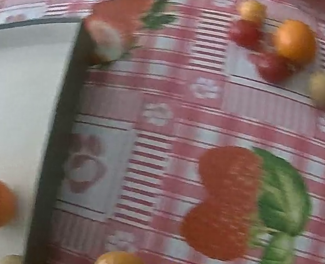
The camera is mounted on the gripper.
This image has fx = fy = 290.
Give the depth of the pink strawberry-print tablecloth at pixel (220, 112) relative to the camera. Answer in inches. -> 8.3 in
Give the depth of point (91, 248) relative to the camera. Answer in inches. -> 7.5 in
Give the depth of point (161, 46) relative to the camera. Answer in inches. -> 9.3 in
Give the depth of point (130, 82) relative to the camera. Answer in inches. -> 9.0 in
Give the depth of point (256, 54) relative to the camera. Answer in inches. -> 8.8 in
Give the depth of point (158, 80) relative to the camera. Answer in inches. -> 8.9 in
